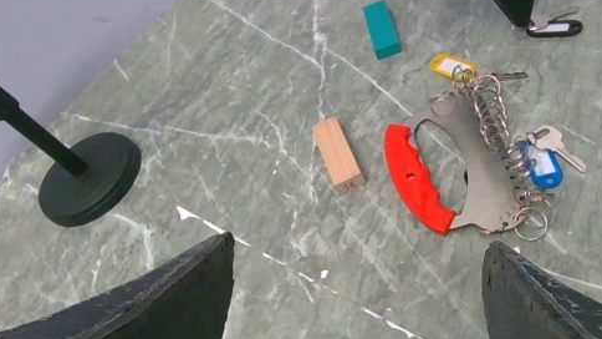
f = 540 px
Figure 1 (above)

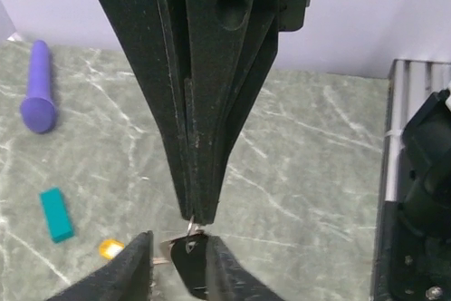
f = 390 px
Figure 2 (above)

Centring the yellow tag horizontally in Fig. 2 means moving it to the right.
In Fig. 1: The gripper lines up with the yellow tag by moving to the right.
